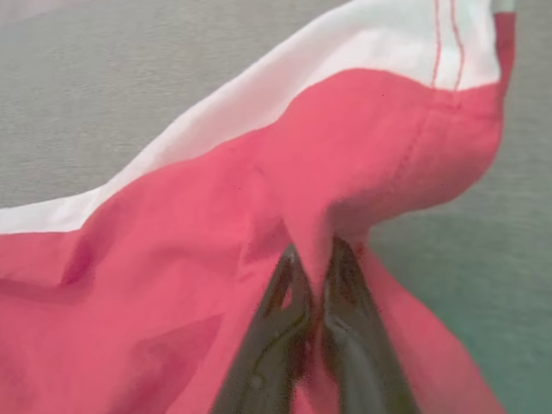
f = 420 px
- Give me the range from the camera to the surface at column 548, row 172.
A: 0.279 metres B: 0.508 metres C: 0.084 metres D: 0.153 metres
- D
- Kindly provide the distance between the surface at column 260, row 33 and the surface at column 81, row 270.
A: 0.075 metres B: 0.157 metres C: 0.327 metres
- B
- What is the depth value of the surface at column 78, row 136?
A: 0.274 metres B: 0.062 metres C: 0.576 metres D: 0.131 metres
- A
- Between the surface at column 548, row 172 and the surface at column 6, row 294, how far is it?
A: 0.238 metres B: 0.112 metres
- A
